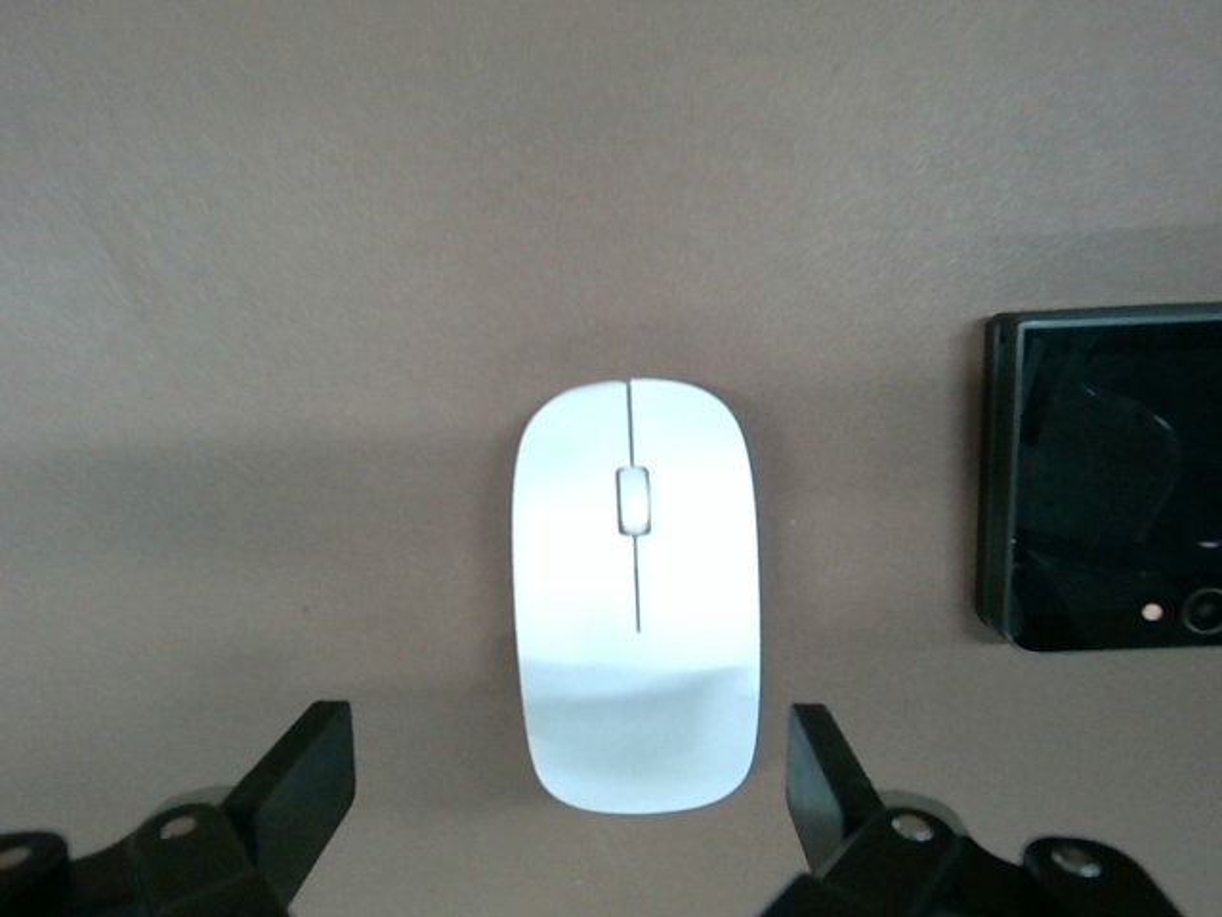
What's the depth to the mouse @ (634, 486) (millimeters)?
Roughly 164 millimeters from the viewpoint.
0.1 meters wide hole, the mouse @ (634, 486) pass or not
yes
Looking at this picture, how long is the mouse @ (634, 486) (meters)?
0.104 meters.
